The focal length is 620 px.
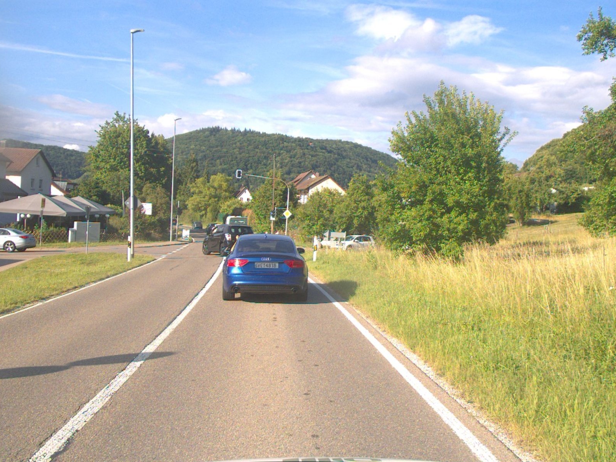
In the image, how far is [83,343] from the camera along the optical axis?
813 centimetres

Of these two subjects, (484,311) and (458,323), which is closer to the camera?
(458,323)

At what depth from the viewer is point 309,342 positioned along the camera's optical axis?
839 centimetres

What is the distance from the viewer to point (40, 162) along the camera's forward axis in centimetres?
7590

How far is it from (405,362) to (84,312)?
6330 mm

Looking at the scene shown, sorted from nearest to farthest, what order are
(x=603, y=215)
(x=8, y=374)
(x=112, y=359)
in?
(x=8, y=374) → (x=112, y=359) → (x=603, y=215)

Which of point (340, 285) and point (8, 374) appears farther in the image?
point (340, 285)

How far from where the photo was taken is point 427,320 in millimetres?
9283

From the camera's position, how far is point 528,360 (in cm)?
658

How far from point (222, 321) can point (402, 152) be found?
14.7 meters

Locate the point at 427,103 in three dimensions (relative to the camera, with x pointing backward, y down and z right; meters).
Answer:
(-23.88, -4.65, 4.59)

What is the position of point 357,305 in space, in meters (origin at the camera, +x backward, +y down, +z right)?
(-12.72, 1.46, 1.01)

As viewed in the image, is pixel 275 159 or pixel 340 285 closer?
pixel 340 285

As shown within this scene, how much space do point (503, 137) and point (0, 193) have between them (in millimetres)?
50056

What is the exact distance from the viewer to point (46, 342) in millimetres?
8046

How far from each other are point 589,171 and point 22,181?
66.6 meters

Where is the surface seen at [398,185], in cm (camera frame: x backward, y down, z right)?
(-2325, -160, 338)

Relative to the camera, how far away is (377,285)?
14482mm

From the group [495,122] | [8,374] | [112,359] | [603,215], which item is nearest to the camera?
[8,374]

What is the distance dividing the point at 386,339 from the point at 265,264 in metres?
4.02

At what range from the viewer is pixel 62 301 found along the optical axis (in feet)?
41.6

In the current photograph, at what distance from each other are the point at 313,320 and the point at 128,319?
3.06m

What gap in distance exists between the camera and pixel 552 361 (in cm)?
660
